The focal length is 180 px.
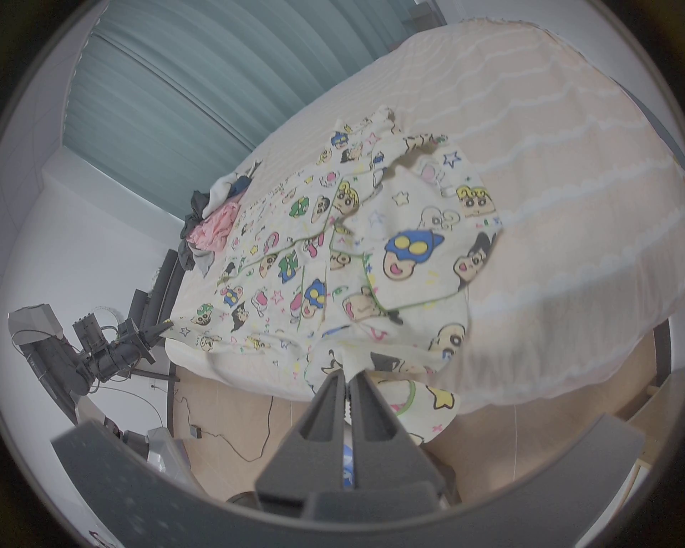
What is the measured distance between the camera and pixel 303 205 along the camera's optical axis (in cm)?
33.5

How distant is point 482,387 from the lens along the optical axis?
0.115 m

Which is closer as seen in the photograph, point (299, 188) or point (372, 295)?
point (372, 295)

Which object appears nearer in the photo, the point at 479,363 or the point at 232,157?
the point at 479,363

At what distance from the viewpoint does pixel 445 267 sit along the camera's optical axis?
0.485 ft

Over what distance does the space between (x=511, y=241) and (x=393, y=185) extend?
151 millimetres

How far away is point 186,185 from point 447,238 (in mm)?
2518

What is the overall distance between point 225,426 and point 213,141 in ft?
7.391

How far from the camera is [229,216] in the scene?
1.949 ft

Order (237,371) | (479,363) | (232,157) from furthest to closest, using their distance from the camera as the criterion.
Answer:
(232,157) > (237,371) > (479,363)

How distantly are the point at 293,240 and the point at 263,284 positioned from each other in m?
0.095

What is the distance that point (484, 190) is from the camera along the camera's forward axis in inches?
6.03

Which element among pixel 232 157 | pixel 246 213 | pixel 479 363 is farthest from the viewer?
pixel 232 157

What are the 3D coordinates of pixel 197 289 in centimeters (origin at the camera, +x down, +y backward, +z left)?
(5.9, -60.3, 56.2)

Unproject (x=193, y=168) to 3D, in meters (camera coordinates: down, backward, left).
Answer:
(-1.085, -1.413, 1.536)

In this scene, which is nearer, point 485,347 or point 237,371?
point 485,347

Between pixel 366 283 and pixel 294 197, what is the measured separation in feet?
0.939

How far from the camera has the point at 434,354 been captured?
0.128 m

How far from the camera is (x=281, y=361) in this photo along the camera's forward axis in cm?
23.3

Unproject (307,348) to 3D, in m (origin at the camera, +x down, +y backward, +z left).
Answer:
(0.090, -0.213, 0.042)

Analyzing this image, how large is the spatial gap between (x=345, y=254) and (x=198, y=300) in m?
0.625

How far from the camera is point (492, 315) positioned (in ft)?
0.404

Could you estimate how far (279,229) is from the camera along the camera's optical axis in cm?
34.7
